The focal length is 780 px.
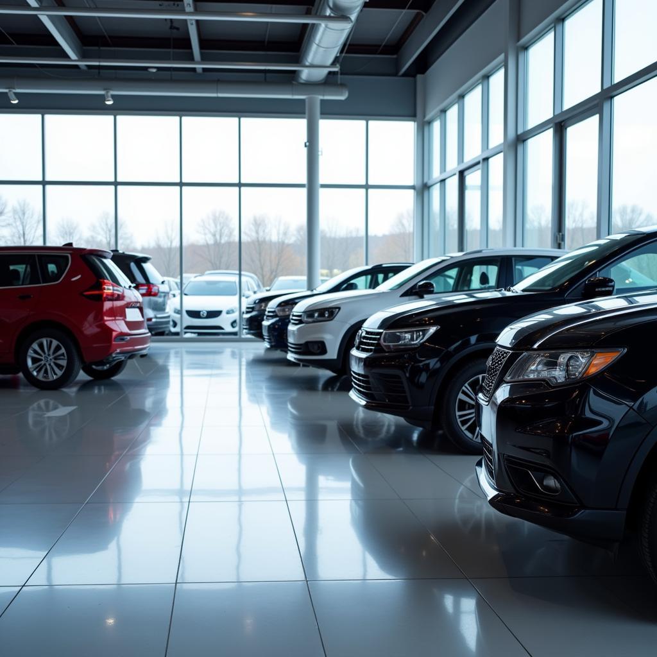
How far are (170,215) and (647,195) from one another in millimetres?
11271

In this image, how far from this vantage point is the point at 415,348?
5.39m

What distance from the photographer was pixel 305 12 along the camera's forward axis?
13820 millimetres

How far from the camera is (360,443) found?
19.5 ft

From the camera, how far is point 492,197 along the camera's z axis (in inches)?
535

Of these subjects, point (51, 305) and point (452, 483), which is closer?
point (452, 483)

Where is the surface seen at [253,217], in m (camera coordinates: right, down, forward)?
(-1.69, -2.48, 17.61)

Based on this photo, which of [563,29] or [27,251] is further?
[563,29]

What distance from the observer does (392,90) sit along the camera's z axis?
57.1 feet

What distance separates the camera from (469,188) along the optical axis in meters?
15.0

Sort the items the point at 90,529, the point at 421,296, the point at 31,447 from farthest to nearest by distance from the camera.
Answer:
the point at 421,296
the point at 31,447
the point at 90,529

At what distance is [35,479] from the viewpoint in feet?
15.6

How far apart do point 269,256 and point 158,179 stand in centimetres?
295

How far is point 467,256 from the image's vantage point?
7.36 metres

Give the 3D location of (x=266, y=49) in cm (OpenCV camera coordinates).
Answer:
(-128, -578, 1628)

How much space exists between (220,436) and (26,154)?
515 inches

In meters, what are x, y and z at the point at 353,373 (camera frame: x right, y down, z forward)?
(0.20, 0.35, 6.07)

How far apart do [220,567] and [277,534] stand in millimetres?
493

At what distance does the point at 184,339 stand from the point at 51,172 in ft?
15.2

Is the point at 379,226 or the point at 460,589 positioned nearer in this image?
the point at 460,589

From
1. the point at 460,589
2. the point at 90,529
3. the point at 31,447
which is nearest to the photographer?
the point at 460,589

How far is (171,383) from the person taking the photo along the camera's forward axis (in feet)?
32.2

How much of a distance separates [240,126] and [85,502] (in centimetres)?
1420
